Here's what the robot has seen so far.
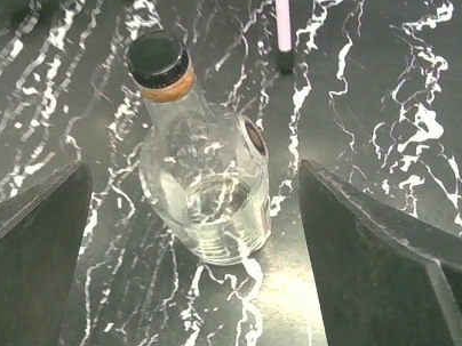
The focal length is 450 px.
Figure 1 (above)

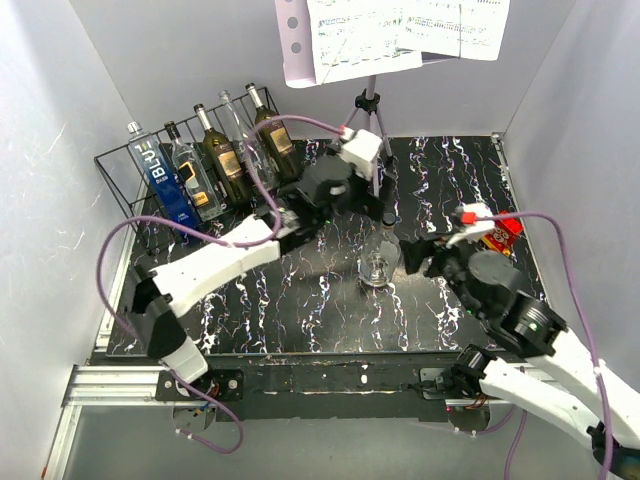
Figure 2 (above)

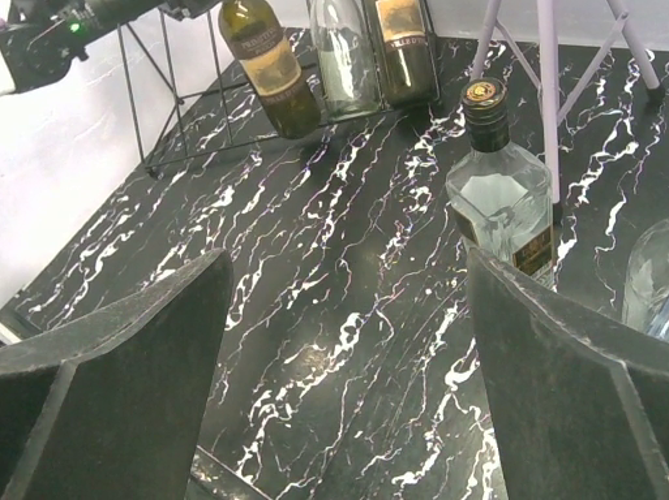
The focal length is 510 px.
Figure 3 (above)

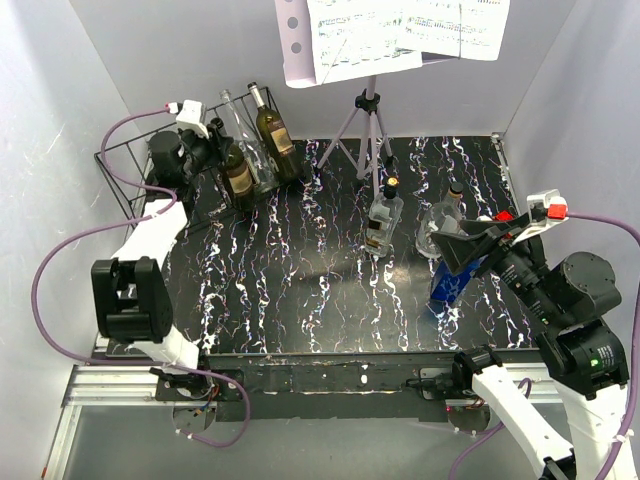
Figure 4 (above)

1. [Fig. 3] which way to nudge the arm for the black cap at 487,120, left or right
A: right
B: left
A
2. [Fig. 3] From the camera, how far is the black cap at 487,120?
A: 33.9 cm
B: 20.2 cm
A
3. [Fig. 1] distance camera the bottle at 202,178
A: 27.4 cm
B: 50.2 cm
A
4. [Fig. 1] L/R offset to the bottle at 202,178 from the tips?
right 0.5 cm
